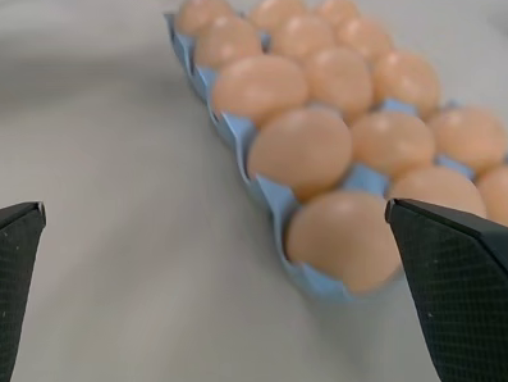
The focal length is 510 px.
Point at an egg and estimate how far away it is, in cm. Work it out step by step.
Pixel: (341, 235)
Endpoints: (328, 274), (370, 194)
Span in the image = √((370 − 328)² + (274 − 194)²) = 90 px
Real span ≈ 3.4 cm
Depth = focal length × real span ÷ span in the image = 510 × 3.4 ÷ 90 = 19.3 cm
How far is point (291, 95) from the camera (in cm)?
24.8
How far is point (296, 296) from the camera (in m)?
0.210
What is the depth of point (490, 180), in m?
0.218
